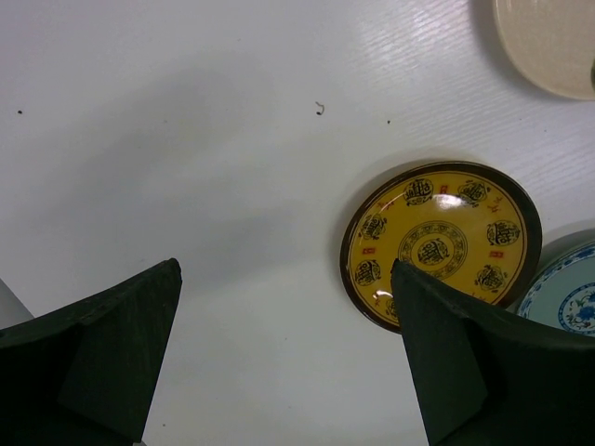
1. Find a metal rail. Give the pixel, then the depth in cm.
not visible
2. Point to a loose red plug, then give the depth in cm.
no loose red plug in this image
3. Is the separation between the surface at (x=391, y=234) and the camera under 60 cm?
yes
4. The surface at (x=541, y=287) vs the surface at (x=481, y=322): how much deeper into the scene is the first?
~21.7 cm
